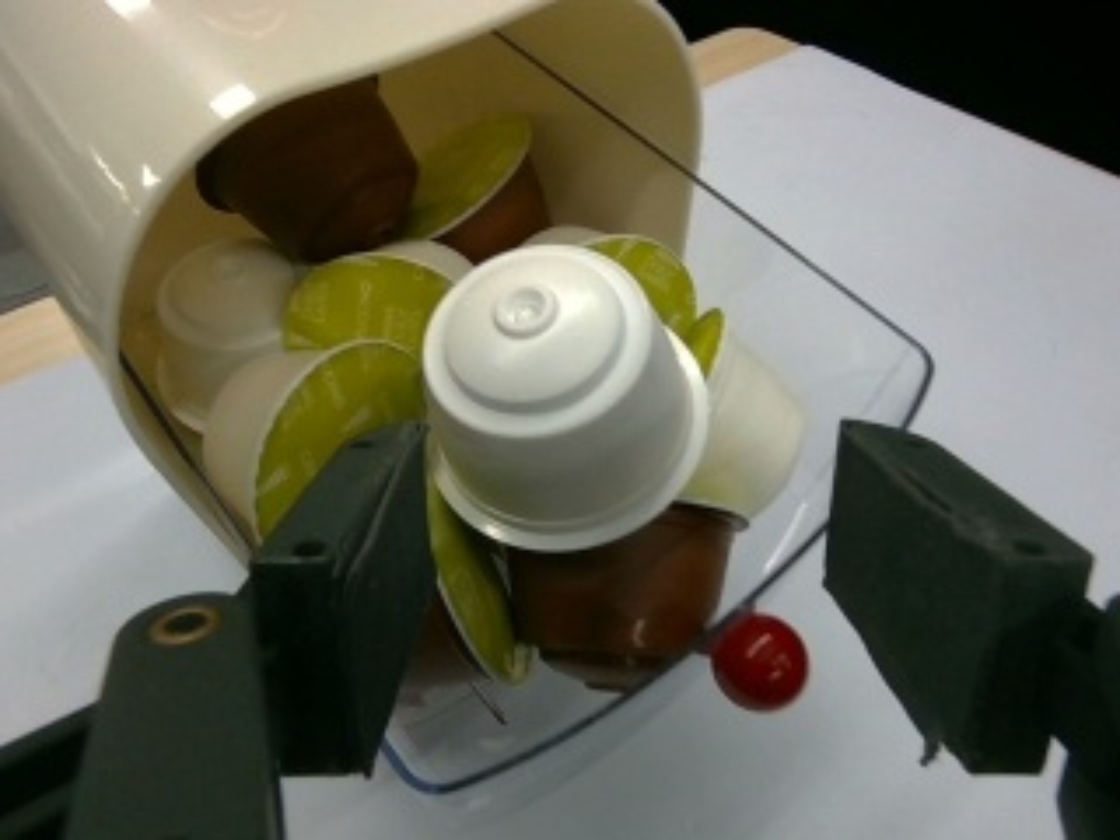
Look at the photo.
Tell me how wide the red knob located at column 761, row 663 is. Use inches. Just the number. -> 0.7
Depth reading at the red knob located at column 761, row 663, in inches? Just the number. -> 5.1
